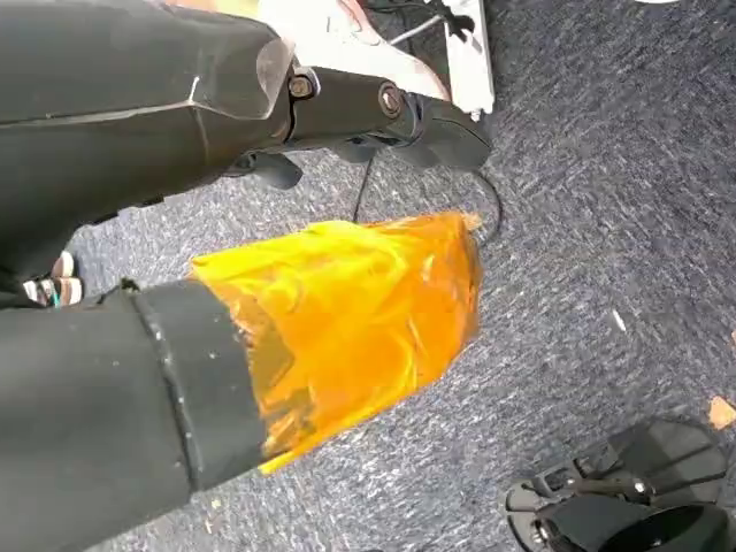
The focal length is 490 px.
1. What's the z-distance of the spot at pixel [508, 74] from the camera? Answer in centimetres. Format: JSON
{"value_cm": 62.6}
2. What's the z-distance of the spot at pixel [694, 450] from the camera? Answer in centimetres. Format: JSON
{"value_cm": 46.2}
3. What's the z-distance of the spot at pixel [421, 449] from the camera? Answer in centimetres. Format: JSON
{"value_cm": 63.1}
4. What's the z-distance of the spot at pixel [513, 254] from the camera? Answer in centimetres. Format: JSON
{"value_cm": 59.6}
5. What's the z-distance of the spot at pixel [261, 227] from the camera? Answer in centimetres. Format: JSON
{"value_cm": 84.7}
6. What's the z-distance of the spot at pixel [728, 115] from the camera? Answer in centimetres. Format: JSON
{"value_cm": 48.8}
